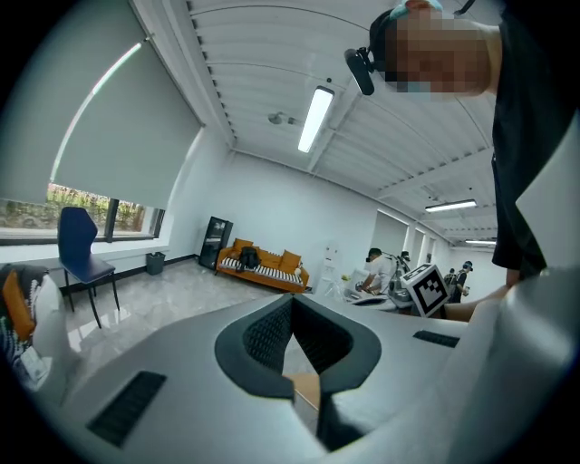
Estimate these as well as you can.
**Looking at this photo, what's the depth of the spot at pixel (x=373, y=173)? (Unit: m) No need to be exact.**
2.61 m.

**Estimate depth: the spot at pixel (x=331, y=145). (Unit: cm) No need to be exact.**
227 cm.

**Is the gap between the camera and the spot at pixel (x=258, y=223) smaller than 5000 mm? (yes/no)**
Yes.

